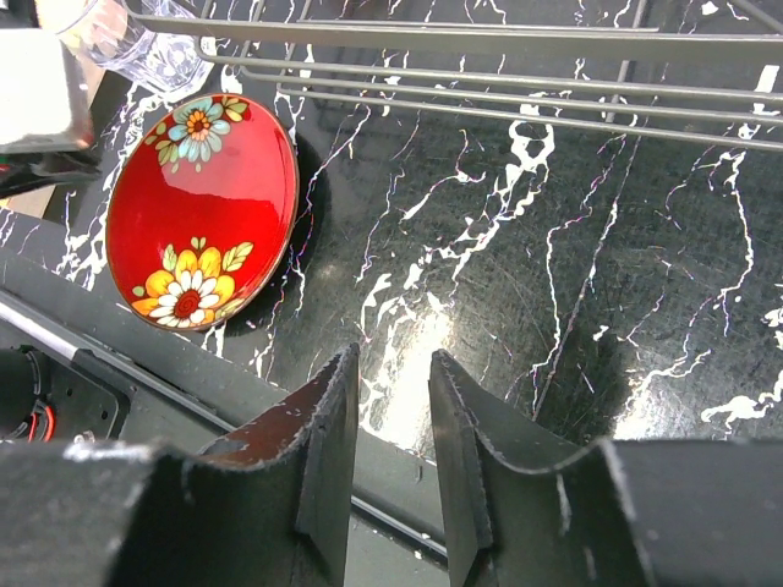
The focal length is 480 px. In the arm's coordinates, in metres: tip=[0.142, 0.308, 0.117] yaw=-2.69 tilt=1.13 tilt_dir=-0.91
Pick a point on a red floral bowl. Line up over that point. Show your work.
Red floral bowl: at (202, 208)
Where the gripper would land: (477, 376)
Gap right in the image ≈ -0.179 m
Gap up in the image ≈ 0.117 m
Image right, in the arm's axes = (cos(yaw), sin(yaw)) = (cos(-2.69), sin(-2.69)) = (-0.900, -0.436)
Image up, in the arm's axes = (-sin(yaw), cos(yaw)) = (0.436, -0.900)
Move = gap right × image right + gap up × image up = -0.179 × (-0.900, -0.436) + 0.117 × (0.436, -0.900) = (0.212, -0.027) m
New position = tip + move = (0.142, 0.308) + (0.212, -0.027) = (0.354, 0.281) m
Distance to move = √(0.212² + (-0.027)²) = 0.214 m
Lined up already (within 0.02 m)? 0.214 ≥ 0.02, so no
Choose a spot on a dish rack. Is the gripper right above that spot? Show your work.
Dish rack: at (651, 45)
Where the gripper would land: (477, 376)
Gap right in the image ≈ 0.083 m
Gap up in the image ≈ 0.088 m
Image right, in the arm's axes = (cos(yaw), sin(yaw)) = (cos(-2.69), sin(-2.69)) = (-0.900, -0.436)
Image up, in the arm's axes = (-sin(yaw), cos(yaw)) = (0.436, -0.900)
Move = gap right × image right + gap up × image up = 0.083 × (-0.900, -0.436) + 0.088 × (0.436, -0.900) = (-0.036, -0.115) m
New position = tip + move = (0.142, 0.308) + (-0.036, -0.115) = (0.106, 0.193) m
Distance to move = √((-0.036)² + (-0.115)²) = 0.121 m
Lined up (within 0.02 m)? 0.121 ≥ 0.02, so no
